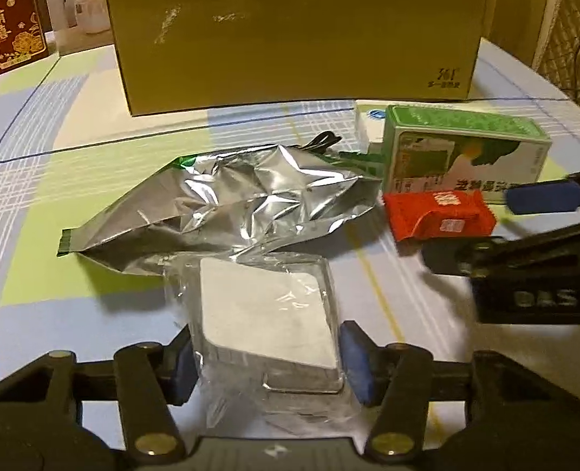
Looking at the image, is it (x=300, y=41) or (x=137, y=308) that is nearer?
(x=137, y=308)

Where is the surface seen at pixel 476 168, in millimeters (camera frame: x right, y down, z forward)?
(123, -44, 244)

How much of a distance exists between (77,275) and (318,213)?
143 millimetres

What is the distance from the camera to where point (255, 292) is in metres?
0.157

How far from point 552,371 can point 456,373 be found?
0.130 meters

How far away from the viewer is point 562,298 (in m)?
0.109

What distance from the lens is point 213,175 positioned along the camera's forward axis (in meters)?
0.213

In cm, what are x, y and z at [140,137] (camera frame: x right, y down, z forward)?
(-12.6, -8.3, 31.9)

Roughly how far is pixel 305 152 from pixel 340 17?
6.23 inches

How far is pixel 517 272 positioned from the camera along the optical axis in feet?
0.404

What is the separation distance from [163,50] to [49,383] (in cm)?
29.4

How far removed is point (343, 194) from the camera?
210 mm

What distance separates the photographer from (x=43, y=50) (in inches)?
18.57

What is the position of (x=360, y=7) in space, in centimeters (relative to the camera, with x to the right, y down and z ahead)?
(6.0, -18.9, 29.4)

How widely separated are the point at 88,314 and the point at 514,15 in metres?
1.096

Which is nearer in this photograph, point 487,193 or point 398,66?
point 487,193

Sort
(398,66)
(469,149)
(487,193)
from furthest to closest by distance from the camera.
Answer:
(398,66) > (487,193) > (469,149)

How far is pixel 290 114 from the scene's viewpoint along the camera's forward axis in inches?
13.54

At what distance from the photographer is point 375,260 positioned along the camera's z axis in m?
0.225

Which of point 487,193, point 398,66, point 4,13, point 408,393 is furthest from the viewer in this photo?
point 4,13

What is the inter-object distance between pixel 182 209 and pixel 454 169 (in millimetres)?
171

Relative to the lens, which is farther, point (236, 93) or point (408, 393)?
point (236, 93)

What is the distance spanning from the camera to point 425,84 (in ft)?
1.168
